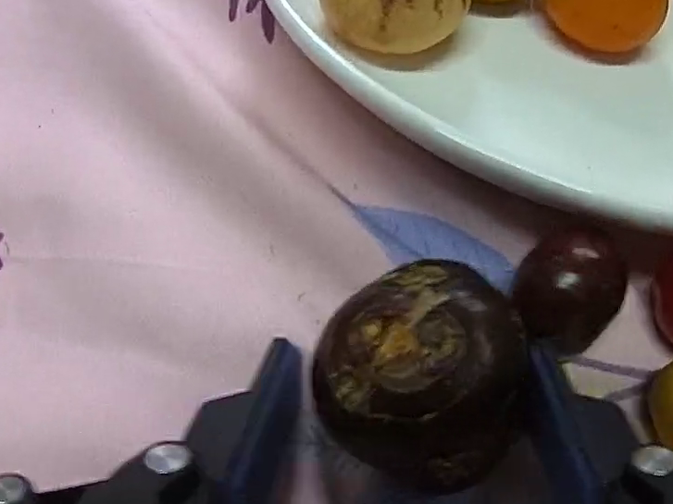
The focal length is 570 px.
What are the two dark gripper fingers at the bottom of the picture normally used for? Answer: They are used for grasping and holding objects.
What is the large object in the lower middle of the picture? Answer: A round, dark brown fruit
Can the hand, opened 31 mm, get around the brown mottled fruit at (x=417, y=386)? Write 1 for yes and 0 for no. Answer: 0
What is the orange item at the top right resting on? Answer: The orange item is resting on a white plate.
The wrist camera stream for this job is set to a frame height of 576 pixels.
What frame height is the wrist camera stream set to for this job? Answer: The frame height is set to 576 pixels.
